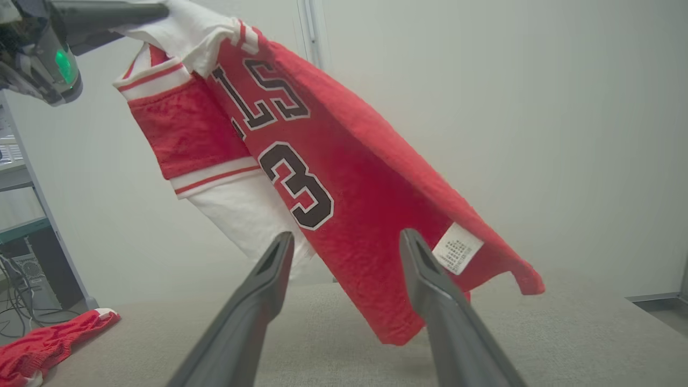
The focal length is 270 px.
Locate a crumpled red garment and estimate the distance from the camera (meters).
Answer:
(49, 339), 0.388 meters

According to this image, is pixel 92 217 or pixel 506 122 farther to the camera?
pixel 92 217

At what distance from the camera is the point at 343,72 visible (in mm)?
631

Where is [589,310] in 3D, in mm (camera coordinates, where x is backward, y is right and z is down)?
(-329, 320, 153)

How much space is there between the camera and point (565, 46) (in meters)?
0.563

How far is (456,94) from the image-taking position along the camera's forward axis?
621 mm

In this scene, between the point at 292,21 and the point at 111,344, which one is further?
the point at 292,21

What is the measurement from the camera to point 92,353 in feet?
1.288

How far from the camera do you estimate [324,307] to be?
1.409 feet

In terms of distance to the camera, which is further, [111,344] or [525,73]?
[525,73]

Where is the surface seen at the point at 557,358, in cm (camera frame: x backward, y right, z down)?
(-27.4, 23.2, 17.9)

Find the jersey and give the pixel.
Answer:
[344, 178]

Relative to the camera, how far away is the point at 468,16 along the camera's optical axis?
58.0 cm

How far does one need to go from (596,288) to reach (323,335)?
39.7 cm

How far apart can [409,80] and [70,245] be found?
108.0 cm

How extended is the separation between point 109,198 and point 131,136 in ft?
0.651

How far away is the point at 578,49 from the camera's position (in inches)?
22.07

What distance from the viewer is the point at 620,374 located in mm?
239

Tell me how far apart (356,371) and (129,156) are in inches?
30.09
